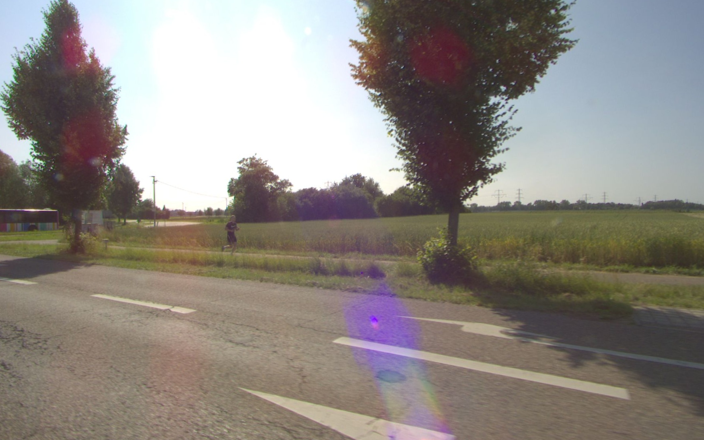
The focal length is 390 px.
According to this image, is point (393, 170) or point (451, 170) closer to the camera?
point (451, 170)

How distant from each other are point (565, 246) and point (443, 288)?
6963 millimetres

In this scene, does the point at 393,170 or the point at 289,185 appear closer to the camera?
the point at 393,170

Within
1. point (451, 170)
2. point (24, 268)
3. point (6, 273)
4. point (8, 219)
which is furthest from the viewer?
point (8, 219)

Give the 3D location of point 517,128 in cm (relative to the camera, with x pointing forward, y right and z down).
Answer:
(966, 400, -213)

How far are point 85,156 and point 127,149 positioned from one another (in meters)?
2.00

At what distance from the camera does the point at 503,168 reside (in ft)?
32.8

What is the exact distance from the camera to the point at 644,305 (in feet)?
24.4

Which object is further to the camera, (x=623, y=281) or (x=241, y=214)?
(x=241, y=214)

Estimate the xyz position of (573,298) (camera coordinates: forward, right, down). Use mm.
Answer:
(8273, 4560, 1544)

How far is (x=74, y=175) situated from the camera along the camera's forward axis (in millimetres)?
18950

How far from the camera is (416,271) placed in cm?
1059

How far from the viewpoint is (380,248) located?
1730 centimetres

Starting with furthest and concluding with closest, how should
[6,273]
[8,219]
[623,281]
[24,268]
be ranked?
[8,219] > [24,268] > [6,273] > [623,281]

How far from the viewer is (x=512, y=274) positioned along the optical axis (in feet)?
30.6

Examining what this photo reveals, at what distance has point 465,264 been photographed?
32.4ft

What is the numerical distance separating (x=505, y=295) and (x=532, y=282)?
0.95 meters

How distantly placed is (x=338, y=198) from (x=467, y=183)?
206 feet

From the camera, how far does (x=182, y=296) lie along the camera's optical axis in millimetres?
7913

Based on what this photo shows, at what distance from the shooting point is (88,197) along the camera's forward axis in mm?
19616

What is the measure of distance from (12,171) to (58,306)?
64.9 metres

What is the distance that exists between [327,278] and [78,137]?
1591 cm

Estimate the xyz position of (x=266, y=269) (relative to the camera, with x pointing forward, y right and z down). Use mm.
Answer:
(13208, -2861, 1582)
